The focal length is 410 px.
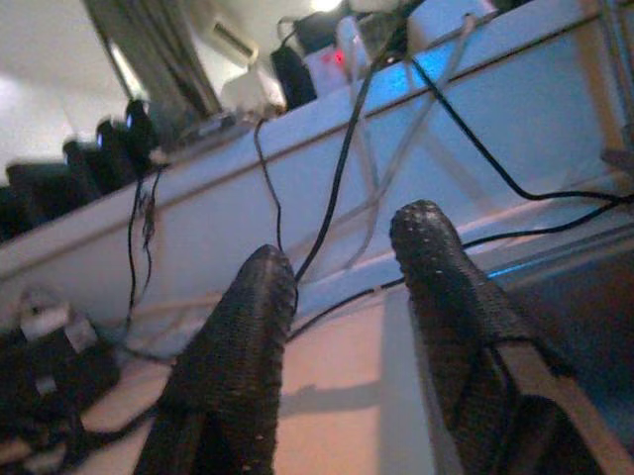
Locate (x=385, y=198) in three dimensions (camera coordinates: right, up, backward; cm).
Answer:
(7.8, 4.8, -48.5)

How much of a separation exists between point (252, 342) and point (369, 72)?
1.339 feet

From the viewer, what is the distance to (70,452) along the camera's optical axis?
1.218 feet

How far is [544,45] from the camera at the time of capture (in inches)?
16.43

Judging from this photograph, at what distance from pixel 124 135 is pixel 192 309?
265 mm

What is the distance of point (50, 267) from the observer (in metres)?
0.579

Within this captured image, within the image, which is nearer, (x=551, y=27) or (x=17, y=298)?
(x=551, y=27)

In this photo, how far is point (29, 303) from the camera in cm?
59.1

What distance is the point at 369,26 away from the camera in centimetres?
45.3

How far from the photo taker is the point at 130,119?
0.543 m

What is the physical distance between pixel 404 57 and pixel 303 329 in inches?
12.54

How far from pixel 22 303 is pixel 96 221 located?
0.206 meters

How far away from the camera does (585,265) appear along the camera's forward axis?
37.3 cm

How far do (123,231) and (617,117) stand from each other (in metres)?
0.597

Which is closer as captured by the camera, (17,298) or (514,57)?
(514,57)

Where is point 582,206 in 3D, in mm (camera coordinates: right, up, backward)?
(291, 36, -442)

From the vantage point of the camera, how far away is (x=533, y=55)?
0.422 metres

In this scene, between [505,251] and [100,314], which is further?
[100,314]

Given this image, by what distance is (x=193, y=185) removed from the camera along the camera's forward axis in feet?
1.621

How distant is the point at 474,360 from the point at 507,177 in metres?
0.365

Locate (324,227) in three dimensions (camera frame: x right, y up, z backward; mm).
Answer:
(4, 12, -423)
